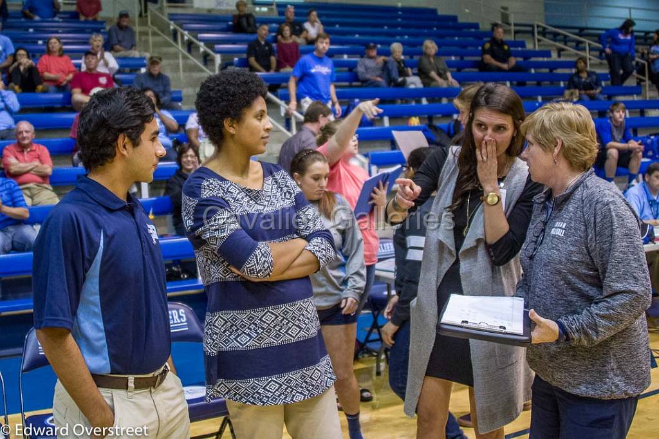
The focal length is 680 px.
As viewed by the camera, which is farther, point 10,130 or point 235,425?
point 10,130

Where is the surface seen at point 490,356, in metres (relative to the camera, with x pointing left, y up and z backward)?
(-0.52, -0.45, -2.23)

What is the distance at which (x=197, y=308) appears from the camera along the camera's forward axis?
18.7 ft

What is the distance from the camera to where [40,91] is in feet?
26.5

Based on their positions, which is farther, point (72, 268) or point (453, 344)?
point (453, 344)

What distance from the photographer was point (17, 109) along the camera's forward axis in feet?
23.4

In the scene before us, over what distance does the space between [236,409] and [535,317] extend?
2.78 ft

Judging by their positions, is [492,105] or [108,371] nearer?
[108,371]

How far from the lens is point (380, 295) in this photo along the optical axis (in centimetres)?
502

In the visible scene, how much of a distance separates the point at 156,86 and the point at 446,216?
651 centimetres

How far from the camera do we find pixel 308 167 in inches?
127

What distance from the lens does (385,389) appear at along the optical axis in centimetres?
429

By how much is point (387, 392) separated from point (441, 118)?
21.0 ft

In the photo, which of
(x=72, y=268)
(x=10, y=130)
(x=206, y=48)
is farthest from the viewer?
(x=206, y=48)

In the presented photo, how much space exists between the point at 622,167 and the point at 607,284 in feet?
26.0

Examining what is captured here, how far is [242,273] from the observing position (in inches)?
71.6

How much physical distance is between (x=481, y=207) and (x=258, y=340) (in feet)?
2.86

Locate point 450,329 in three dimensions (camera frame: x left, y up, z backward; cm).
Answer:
(-32, -30, -184)

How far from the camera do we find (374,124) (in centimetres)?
945

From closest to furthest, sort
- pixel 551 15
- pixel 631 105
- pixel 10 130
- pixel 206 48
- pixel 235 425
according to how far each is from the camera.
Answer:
pixel 235 425 → pixel 10 130 → pixel 206 48 → pixel 631 105 → pixel 551 15

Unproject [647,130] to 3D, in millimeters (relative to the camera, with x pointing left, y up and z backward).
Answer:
(-5182, 1441, -11148)

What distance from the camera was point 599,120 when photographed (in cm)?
945

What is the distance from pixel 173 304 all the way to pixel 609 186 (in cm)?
215
